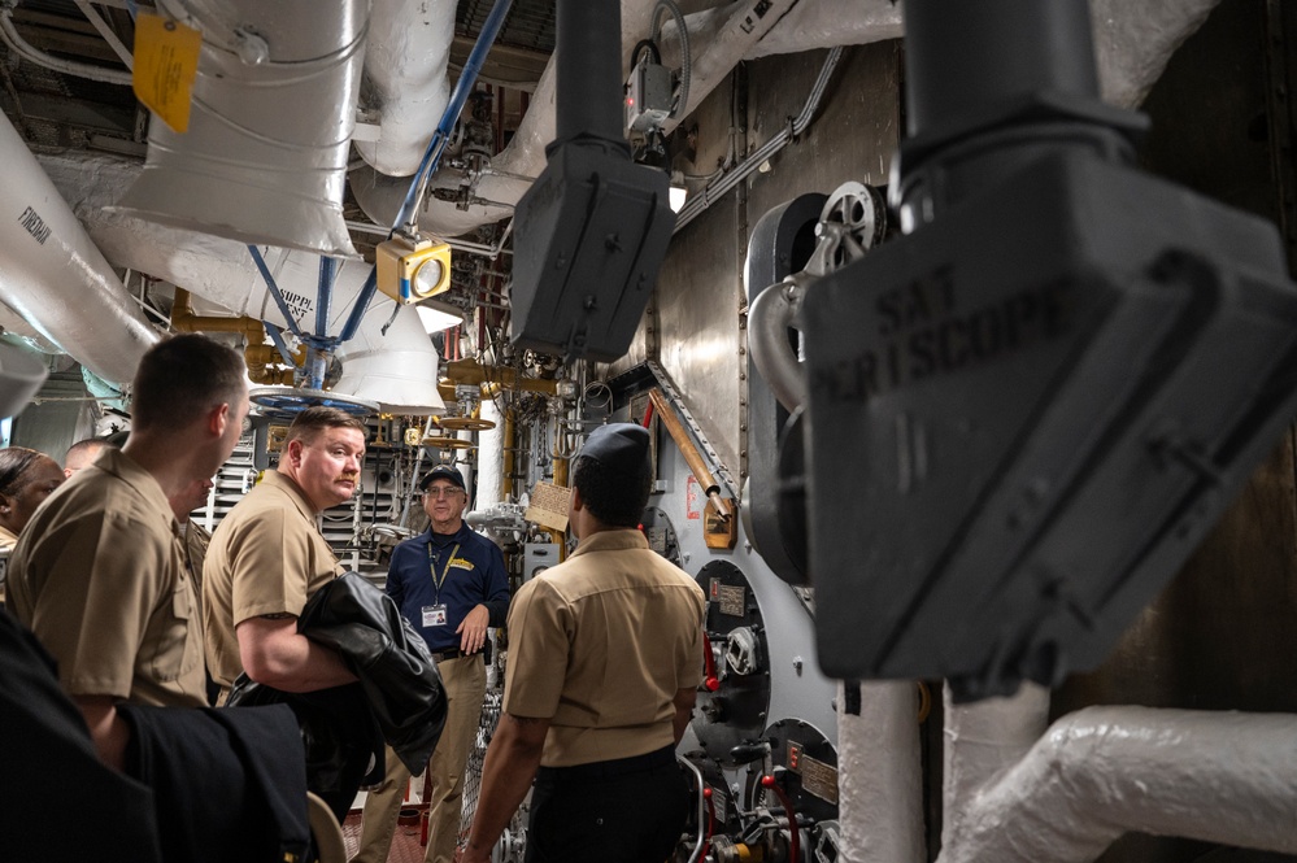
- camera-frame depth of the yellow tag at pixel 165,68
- Close to 1.30 m.
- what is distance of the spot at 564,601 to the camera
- Maybe 1.56 m.
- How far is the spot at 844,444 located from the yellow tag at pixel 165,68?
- Roughly 1.10 m in a straight line.
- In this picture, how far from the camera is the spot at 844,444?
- About 0.67 m.
